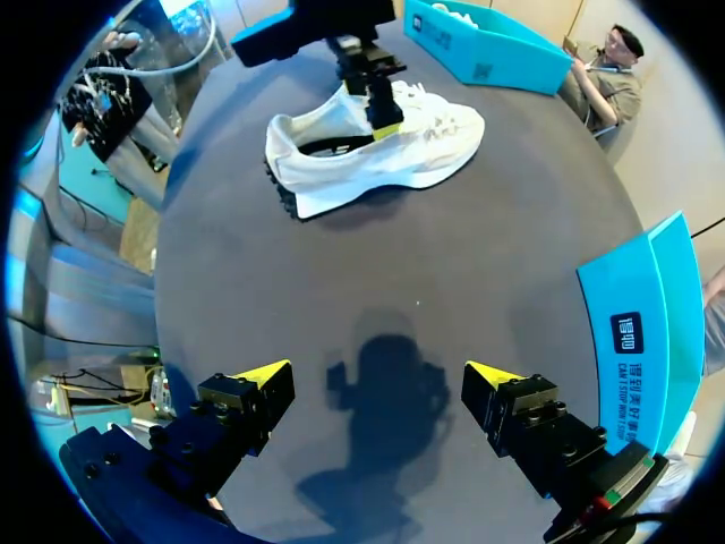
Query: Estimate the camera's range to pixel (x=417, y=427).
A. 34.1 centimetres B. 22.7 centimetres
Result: B
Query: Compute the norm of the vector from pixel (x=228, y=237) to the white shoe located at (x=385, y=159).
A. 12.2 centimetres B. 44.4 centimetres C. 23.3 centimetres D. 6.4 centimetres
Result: C
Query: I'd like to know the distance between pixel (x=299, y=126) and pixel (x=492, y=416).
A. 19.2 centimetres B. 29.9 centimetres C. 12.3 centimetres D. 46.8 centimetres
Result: B
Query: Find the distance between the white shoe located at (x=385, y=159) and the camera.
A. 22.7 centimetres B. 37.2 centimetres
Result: A
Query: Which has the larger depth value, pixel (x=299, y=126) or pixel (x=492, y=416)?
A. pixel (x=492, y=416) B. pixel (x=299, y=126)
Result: B
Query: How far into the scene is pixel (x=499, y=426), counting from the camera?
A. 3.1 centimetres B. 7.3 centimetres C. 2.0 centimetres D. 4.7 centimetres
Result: B
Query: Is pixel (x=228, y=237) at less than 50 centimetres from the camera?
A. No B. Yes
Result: B
